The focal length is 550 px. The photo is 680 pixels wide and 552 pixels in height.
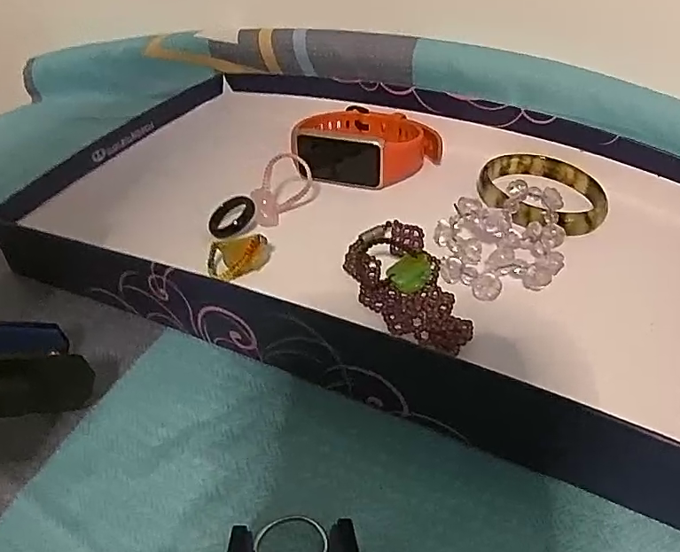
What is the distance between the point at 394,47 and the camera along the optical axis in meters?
0.34

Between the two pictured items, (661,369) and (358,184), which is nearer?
(661,369)

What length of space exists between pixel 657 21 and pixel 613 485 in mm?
283

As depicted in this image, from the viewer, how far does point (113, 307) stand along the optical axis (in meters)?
0.20

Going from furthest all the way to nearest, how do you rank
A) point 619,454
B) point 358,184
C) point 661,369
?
point 358,184 > point 661,369 > point 619,454

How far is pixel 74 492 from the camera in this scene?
0.13 m

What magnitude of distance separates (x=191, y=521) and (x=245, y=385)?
1.90 inches

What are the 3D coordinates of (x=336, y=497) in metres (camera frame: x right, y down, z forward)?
(0.000, 0.057, 0.132)

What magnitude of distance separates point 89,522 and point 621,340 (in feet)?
0.60

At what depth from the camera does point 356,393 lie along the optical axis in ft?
0.51

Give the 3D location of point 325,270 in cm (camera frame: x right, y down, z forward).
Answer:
(-0.5, -0.2, 20.6)

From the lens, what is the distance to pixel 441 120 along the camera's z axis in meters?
0.29

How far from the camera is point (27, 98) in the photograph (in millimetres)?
590

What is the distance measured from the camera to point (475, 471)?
0.14 metres

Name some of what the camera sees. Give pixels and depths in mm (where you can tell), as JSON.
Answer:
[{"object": "dark blue shallow box", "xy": [506, 416], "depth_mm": 128}, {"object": "silver ring", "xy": [289, 549]}]

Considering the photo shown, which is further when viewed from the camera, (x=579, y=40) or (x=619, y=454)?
(x=579, y=40)

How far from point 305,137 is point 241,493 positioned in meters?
0.17

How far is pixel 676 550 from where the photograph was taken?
0.368 ft
